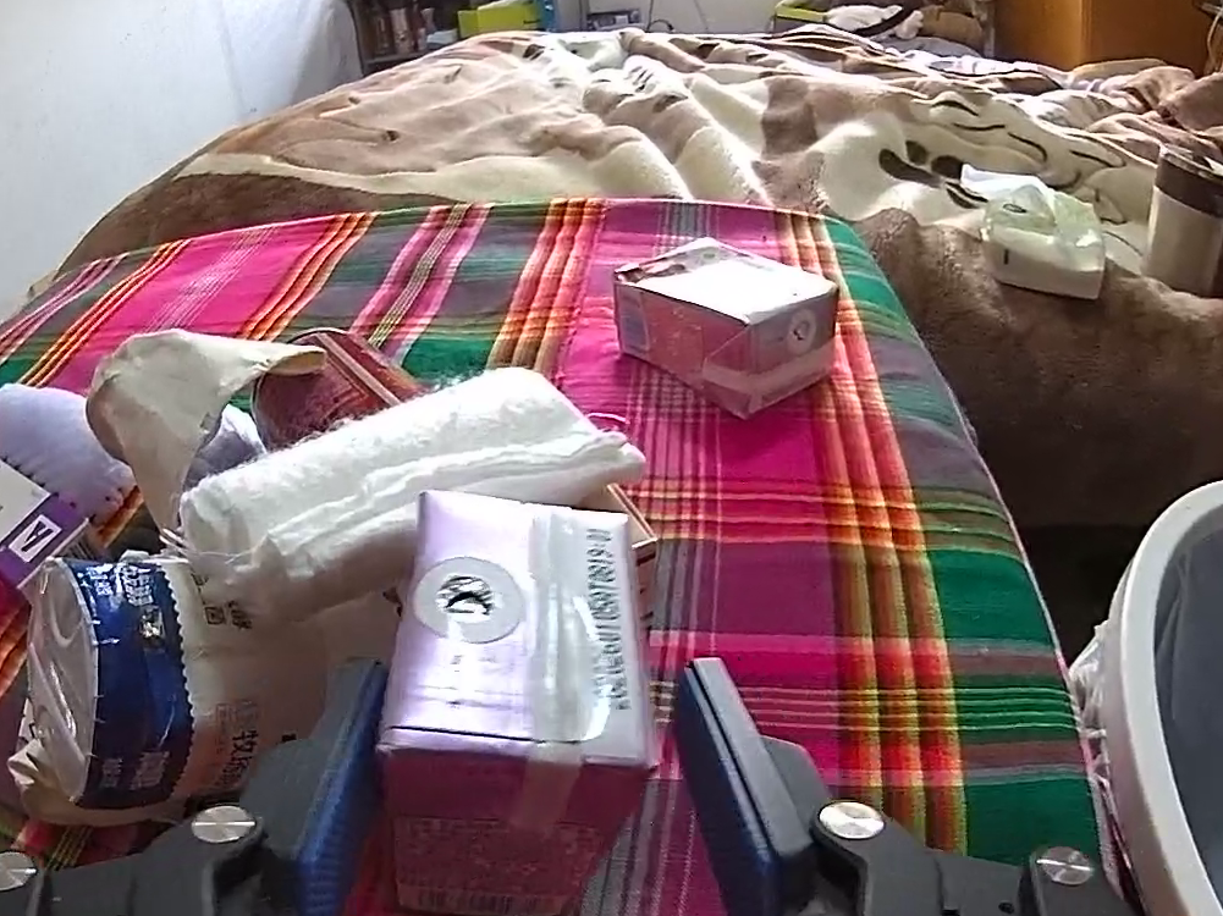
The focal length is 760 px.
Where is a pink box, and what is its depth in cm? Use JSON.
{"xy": [518, 744], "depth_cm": 9.2}
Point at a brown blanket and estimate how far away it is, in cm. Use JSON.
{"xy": [1108, 408], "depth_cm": 40.5}
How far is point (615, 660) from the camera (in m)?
0.104
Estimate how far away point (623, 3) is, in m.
2.186
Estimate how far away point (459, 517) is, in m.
0.121
